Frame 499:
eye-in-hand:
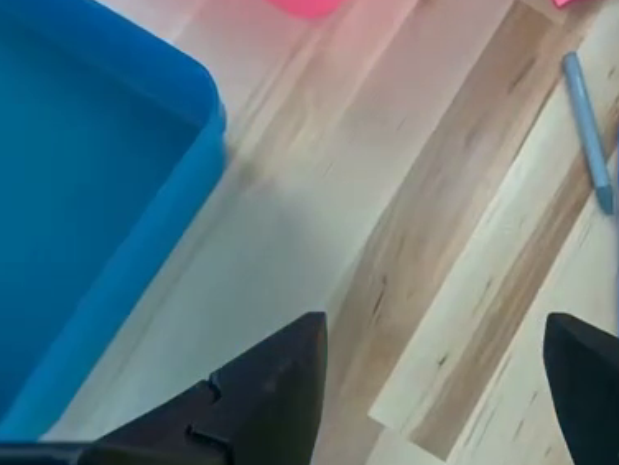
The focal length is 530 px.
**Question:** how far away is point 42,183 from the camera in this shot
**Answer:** Estimated at 277 mm.

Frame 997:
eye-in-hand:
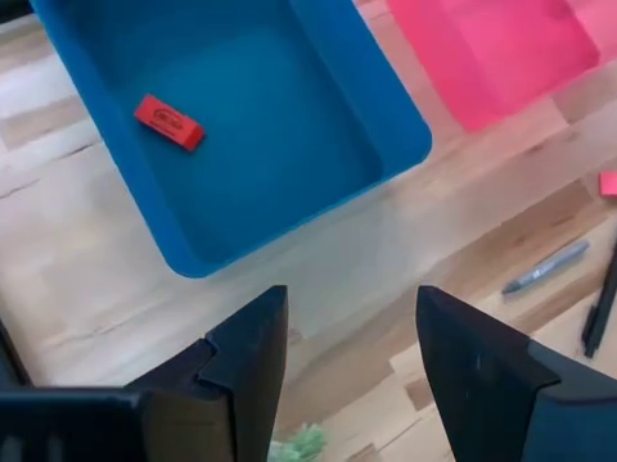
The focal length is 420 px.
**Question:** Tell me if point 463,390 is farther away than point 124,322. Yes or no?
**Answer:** no

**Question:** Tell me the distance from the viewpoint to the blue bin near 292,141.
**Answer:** Somewhere near 331 mm.

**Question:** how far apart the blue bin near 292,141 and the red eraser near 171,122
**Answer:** Straight line: 91 mm.

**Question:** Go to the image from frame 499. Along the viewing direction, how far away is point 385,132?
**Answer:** The camera is 273 mm from point 385,132.

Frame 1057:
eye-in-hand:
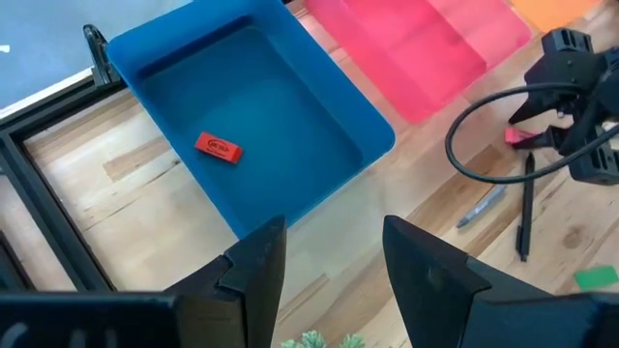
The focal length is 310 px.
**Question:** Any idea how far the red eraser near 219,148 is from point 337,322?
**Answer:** Straight line: 225 mm.

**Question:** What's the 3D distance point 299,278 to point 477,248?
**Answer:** Estimated: 213 mm.

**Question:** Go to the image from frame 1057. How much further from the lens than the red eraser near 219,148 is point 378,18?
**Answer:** Close to 95 mm.

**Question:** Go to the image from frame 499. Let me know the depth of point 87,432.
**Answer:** Around 259 mm.

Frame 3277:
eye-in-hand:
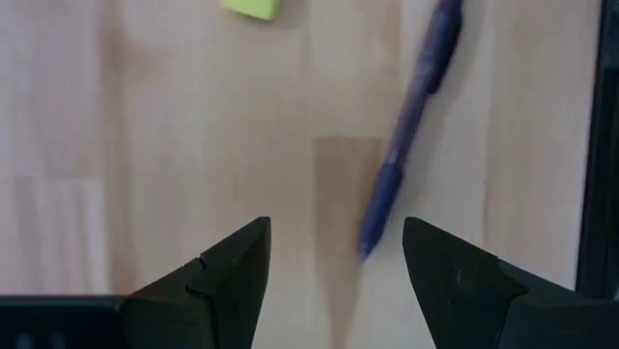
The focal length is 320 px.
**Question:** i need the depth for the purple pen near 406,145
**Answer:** Maybe 148 mm.

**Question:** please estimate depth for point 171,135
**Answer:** I'd say 146 mm.

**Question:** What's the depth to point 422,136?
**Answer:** Point 422,136 sits about 151 mm away.

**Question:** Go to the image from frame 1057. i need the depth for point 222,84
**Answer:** It's 379 mm away.

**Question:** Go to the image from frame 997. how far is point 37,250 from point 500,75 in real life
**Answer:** Looks like 398 mm.

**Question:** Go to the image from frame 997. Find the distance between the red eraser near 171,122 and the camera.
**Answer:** Roughly 312 mm from the viewpoint.

